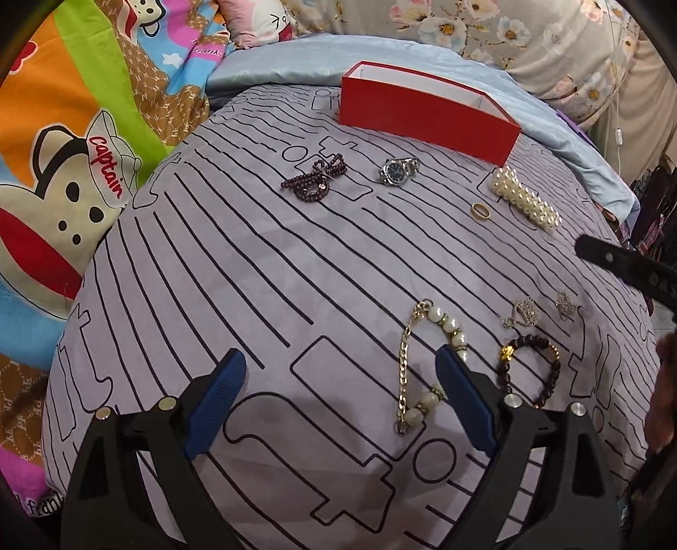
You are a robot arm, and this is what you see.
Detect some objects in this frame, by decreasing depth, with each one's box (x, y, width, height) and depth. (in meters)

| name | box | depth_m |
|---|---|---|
| red box | [339, 61, 181, 105] | 0.246 |
| silver wristwatch | [379, 158, 41, 29] | 0.225 |
| pearl hair clip | [490, 165, 71, 65] | 0.224 |
| gold ring | [471, 203, 20, 18] | 0.219 |
| dark brown bead bracelet | [281, 154, 66, 48] | 0.214 |
| dark brown bead bracelet | [496, 335, 65, 73] | 0.141 |
| pearl chain bracelet | [396, 299, 71, 136] | 0.115 |

